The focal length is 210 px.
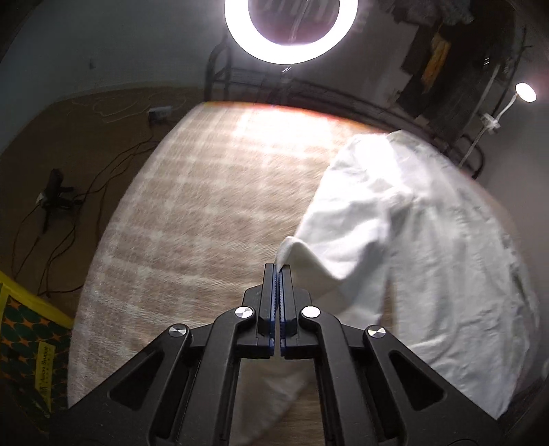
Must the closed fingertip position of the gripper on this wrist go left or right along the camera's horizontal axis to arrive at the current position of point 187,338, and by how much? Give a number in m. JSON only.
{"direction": "left", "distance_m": 0.030}

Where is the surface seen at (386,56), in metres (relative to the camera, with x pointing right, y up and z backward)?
(0.626, 0.919, -0.790)

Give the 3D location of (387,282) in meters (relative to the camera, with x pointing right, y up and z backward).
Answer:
(0.114, -0.063, -0.186)

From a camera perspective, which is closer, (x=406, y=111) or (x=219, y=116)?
(x=219, y=116)

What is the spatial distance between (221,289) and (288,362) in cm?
7.6

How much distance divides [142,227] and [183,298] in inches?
3.15

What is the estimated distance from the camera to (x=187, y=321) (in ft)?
0.438

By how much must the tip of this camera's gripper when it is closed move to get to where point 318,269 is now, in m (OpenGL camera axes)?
(0.029, 0.002, -0.005)

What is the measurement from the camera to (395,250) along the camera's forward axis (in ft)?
0.692

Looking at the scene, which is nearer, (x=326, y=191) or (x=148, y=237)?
(x=148, y=237)

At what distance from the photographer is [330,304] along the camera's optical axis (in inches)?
5.68

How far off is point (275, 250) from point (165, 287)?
99 mm

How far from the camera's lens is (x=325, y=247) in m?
0.176

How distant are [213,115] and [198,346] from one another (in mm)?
346

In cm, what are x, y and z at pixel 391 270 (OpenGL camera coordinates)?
(12.3, -5.4, -19.5)

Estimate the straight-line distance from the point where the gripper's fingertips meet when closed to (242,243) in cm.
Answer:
6.3

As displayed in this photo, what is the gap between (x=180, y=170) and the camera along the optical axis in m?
0.224

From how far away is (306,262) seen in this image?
13.3cm

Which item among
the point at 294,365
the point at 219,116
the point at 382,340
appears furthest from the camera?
the point at 219,116

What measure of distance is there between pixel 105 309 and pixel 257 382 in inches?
5.16

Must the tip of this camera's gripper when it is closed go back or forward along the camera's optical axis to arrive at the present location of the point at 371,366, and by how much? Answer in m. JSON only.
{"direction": "back", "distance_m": 0.079}

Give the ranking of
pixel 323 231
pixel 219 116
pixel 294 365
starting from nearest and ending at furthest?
pixel 294 365 → pixel 323 231 → pixel 219 116

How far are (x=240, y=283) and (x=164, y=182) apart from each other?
0.458 ft

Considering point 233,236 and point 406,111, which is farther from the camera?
point 406,111

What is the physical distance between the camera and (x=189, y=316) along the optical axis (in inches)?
5.37

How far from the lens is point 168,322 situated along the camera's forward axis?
0.129 metres

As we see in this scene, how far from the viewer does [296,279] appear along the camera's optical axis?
0.135 meters
